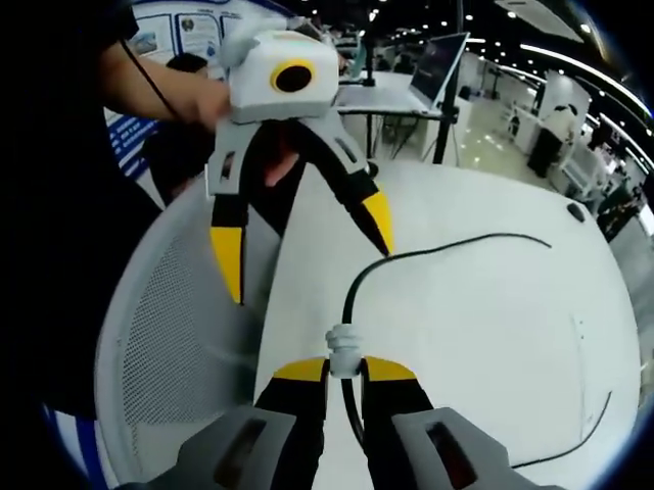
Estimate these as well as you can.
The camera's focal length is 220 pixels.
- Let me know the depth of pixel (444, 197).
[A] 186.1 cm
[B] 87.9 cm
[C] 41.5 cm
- [C] 41.5 cm
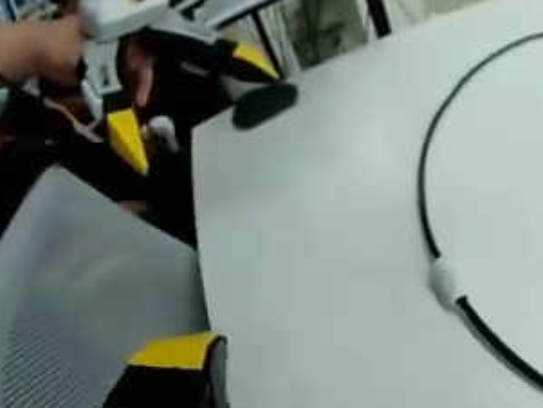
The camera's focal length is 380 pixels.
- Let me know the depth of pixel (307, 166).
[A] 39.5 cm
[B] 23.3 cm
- [A] 39.5 cm
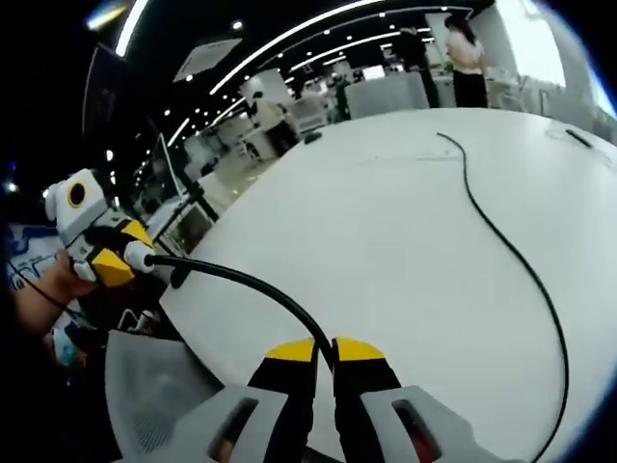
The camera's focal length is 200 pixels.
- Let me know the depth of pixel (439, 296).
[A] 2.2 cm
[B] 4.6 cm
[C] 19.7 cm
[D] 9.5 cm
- [C] 19.7 cm
